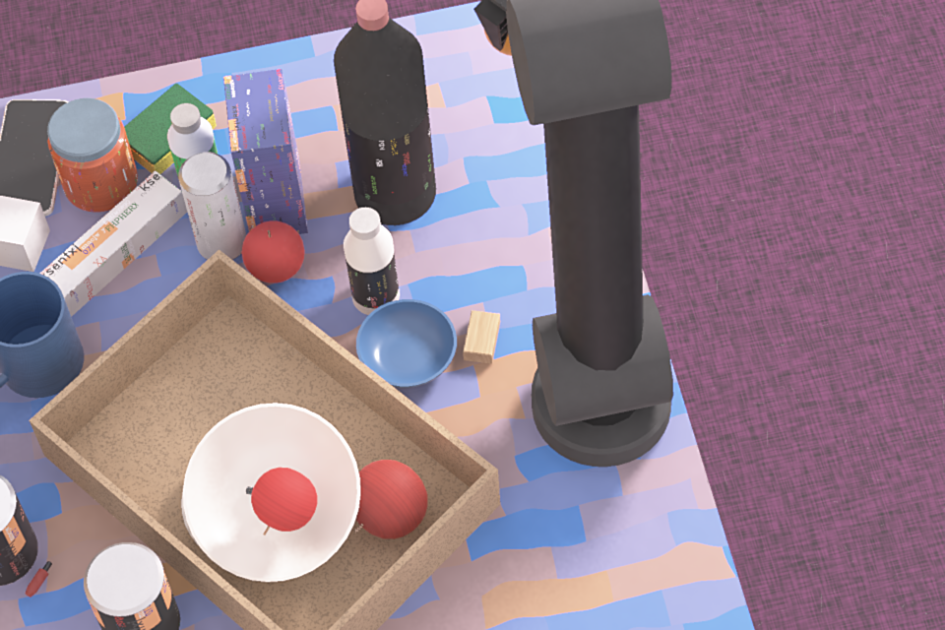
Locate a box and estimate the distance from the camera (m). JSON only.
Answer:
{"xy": [265, 149], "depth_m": 2.287}

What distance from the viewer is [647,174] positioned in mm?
3330

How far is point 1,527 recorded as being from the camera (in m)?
2.15

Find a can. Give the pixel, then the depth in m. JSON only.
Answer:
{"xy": [213, 205], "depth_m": 2.316}

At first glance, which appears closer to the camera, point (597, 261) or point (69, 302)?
point (597, 261)

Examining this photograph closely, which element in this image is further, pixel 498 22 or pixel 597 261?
pixel 498 22

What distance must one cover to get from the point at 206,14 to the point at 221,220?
1237mm

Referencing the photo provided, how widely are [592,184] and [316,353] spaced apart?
1.506 ft

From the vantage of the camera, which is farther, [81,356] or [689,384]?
[689,384]

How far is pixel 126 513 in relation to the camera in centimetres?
221.3

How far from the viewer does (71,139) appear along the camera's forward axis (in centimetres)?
237.0

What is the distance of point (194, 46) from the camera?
3484 mm

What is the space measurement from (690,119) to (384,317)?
3.746 feet

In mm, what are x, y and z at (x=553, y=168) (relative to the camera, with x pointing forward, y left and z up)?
(1978, -70, 126)

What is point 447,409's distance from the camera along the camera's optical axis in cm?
231.1

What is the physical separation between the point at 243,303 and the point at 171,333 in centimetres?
8.2

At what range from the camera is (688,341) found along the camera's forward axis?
3.19 meters

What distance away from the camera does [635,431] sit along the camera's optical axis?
88.57 inches

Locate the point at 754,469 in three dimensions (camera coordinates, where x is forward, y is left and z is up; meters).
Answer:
(3.079, -0.377, -0.206)
